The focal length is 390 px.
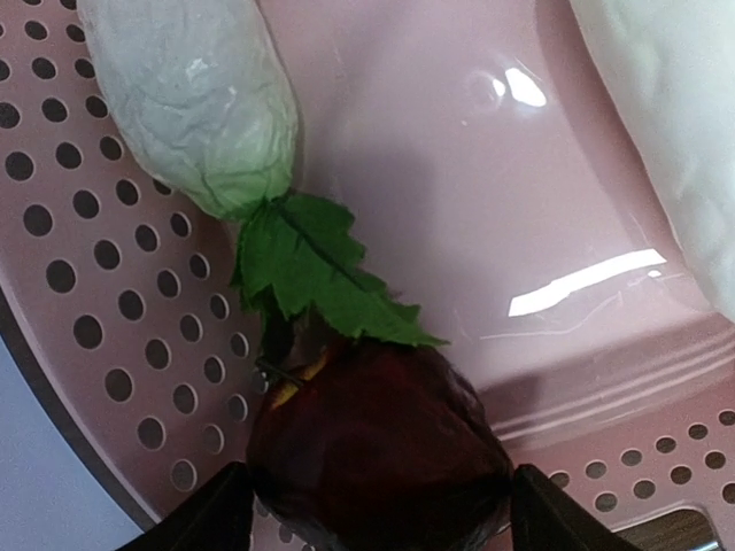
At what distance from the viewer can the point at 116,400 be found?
0.076m

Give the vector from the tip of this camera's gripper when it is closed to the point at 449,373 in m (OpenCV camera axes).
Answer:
(0.018, -0.030, 0.005)

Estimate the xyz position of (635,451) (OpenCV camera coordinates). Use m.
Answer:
(0.097, 0.061, 0.113)

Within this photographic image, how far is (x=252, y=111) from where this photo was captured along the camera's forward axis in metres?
0.082

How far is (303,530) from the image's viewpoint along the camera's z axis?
0.271 ft

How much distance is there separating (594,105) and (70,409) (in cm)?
16.1

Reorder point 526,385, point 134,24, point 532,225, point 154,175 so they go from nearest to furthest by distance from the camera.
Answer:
point 134,24 → point 154,175 → point 532,225 → point 526,385

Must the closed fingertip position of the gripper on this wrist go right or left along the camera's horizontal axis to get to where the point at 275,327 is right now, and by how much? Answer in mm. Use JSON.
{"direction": "left", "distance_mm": 31}

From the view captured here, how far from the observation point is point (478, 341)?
0.130m

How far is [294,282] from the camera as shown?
102 millimetres

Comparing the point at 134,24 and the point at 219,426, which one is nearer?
the point at 134,24

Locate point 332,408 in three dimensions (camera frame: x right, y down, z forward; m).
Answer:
(-0.010, 0.027, 0.083)

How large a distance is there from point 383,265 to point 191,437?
3.14 inches

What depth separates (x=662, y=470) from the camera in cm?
10.0

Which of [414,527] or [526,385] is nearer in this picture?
[414,527]

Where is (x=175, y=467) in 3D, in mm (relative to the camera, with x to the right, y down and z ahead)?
(-53, 48, 85)

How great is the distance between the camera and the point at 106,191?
87mm

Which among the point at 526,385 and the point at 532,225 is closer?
the point at 532,225

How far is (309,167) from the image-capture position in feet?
0.392

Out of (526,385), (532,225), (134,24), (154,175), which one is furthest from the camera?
(526,385)

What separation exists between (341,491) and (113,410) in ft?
0.188

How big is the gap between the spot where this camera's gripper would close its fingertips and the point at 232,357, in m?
0.063

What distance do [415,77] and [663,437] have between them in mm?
154

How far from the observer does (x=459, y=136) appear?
108mm

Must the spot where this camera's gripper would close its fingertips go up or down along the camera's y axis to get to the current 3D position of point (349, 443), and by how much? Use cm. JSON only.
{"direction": "up", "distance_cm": 1.9}

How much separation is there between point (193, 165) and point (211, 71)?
2.3 cm

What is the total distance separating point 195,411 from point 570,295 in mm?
123
